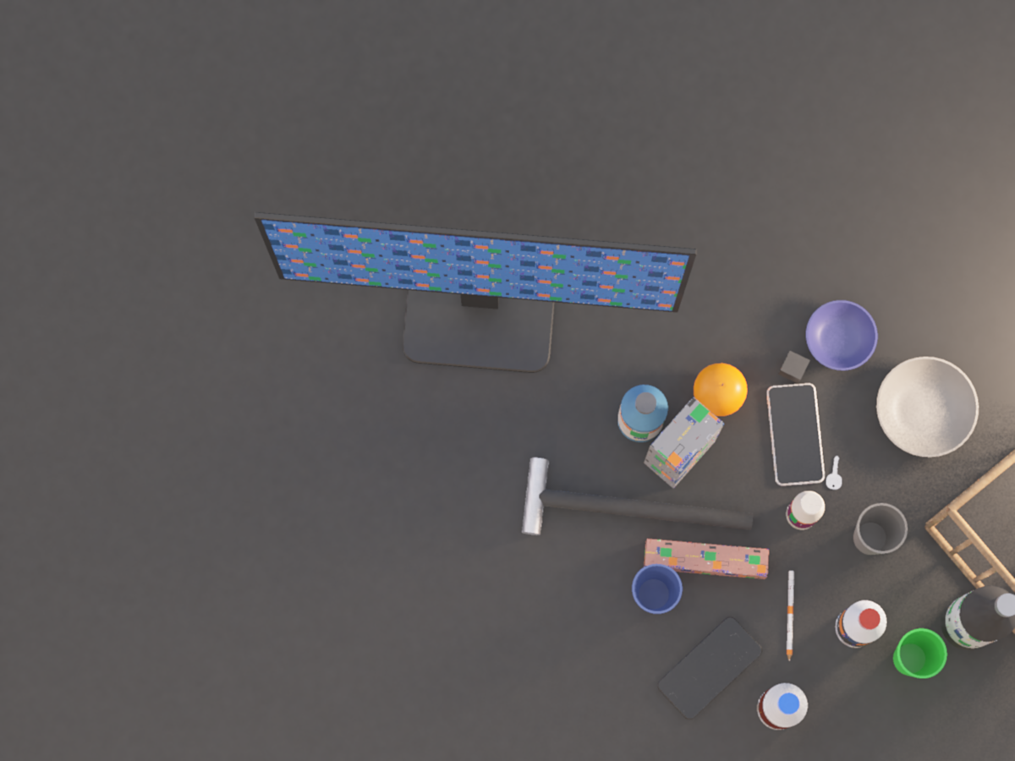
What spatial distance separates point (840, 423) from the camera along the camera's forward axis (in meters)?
3.617

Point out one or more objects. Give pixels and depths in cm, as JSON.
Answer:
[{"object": "key", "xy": [834, 477], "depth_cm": 359.9}, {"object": "bottle", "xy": [642, 413], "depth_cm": 347.8}]

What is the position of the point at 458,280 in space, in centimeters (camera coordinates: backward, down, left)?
(-342.5, -14.1, 6.8)

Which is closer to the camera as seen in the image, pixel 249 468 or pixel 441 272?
pixel 441 272

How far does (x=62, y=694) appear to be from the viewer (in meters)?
3.544

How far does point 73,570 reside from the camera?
3577mm

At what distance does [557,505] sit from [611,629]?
19.7 centimetres

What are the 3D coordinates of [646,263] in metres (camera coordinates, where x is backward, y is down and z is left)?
(-3.229, -0.155, -0.184)

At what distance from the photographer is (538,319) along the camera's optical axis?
3636 millimetres

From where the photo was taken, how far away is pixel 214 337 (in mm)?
3641

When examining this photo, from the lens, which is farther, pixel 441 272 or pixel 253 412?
pixel 253 412

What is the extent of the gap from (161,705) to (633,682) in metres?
0.685

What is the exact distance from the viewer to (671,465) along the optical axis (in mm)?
3452

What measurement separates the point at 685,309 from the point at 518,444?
0.323 metres

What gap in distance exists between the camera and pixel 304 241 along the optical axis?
3274 millimetres

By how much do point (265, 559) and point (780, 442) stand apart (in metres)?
0.777

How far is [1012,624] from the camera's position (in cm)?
336.1
